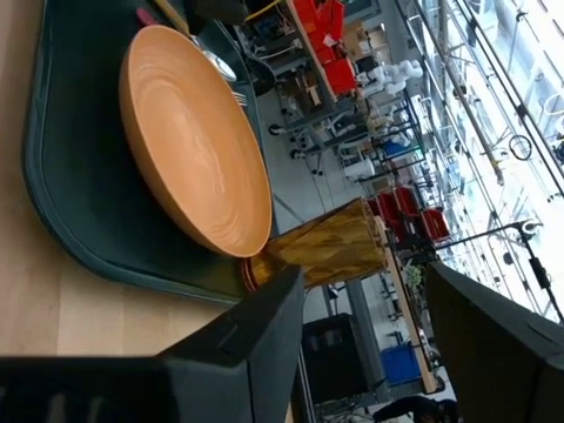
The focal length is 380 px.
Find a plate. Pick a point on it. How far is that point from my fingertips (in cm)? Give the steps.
Where the fingertips would meet: pixel (364, 279), depth ≈ 10.9 cm
Plate: pixel (190, 136), depth ≈ 41.6 cm
Forward = object depth - fingertip depth = 41.6 - 10.9 = 30.7 cm
Right of the fingertips ≈ -16.0 cm
Down from the fingertips ≈ -10.3 cm
Total distance = sqrt(forward^2 + right^2 + down^2) = sqrt(30.7^2 + (-16.0)^2 + (-10.3)^2) = 36.1 cm
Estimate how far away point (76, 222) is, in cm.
24.0
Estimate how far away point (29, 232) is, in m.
0.208
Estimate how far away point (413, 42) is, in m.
4.603
